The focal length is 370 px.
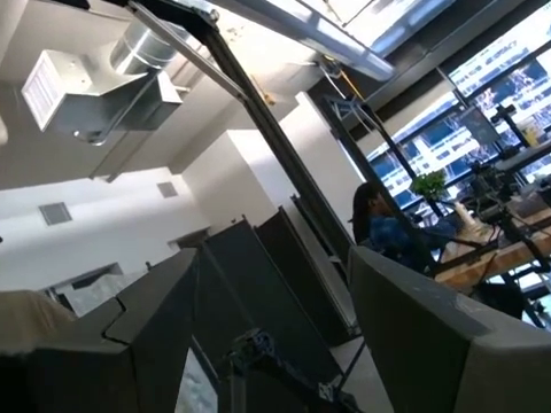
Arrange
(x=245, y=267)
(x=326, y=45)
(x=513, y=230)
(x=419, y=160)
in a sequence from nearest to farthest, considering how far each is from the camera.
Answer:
(x=513, y=230), (x=326, y=45), (x=245, y=267), (x=419, y=160)

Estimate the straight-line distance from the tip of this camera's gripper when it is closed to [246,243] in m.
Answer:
3.421

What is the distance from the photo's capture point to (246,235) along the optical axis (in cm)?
354.8

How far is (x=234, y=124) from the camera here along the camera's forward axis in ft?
15.853

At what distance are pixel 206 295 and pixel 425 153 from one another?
123.47 inches

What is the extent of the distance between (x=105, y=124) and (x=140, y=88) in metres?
0.335

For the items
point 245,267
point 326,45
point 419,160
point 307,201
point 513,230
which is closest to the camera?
point 307,201

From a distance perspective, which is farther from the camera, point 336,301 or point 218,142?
point 218,142

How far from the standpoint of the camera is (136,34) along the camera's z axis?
6.142 feet

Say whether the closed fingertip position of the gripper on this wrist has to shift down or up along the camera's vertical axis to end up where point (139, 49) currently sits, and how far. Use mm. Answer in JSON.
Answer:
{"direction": "up", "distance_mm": 843}

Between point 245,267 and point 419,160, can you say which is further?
point 419,160

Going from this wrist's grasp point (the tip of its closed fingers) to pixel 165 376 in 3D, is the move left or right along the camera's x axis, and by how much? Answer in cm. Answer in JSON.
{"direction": "left", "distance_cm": 2.3}

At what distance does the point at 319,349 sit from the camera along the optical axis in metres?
3.401

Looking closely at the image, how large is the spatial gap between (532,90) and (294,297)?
3.272m

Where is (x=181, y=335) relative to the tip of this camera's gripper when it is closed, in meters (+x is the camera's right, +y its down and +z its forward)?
(-0.023, 0.012, -0.026)

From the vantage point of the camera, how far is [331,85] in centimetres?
502.7

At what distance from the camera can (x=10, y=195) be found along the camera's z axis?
3.162m

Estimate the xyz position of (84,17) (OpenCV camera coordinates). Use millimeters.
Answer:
(-1121, -1110, 2091)

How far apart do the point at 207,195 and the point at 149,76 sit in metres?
2.894

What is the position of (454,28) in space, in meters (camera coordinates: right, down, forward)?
(1.917, -1.926, 4.165)

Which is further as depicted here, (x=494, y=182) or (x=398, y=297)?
(x=494, y=182)

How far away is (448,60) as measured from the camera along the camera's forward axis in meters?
4.455

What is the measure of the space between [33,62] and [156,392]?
270.6 centimetres

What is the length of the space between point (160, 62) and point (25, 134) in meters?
1.428

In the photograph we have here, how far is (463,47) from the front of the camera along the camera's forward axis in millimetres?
4361

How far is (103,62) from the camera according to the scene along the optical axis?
6.690 ft

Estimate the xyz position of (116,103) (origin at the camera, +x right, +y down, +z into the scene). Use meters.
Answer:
(-0.951, -0.615, 2.161)
